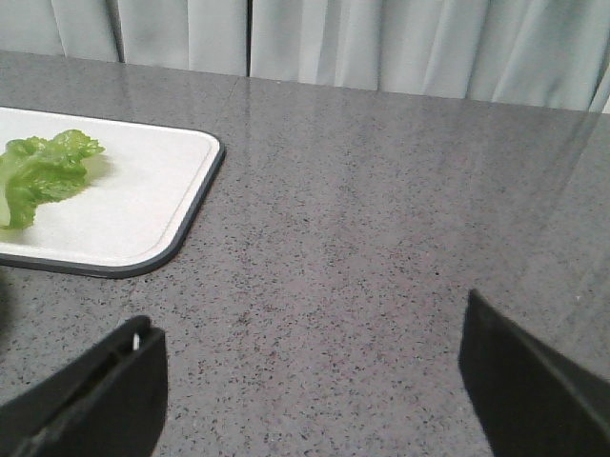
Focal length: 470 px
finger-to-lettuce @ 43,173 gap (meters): 0.40
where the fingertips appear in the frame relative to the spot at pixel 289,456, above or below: above
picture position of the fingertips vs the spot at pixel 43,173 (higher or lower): lower
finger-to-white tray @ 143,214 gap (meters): 0.33
